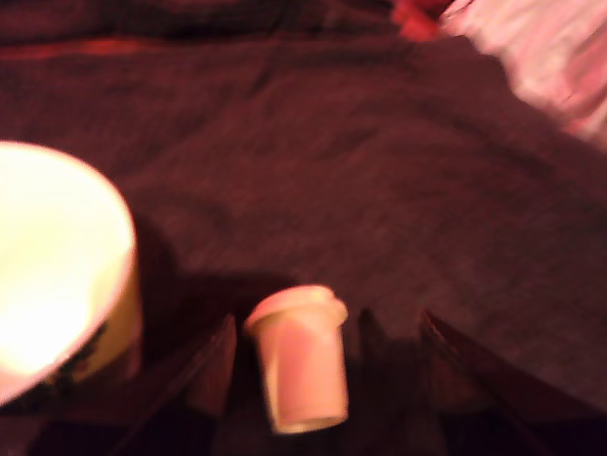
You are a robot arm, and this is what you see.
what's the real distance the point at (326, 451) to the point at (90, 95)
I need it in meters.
About 0.243m.
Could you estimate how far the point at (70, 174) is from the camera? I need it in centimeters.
Roughly 13.0cm from the viewpoint.
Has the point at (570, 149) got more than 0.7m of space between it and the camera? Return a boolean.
false
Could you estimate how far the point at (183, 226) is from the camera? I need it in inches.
Close to 8.6in.
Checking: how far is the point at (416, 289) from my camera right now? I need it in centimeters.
Somewhere near 20.5cm.
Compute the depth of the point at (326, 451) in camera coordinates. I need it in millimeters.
It's roughly 156mm from the lens.
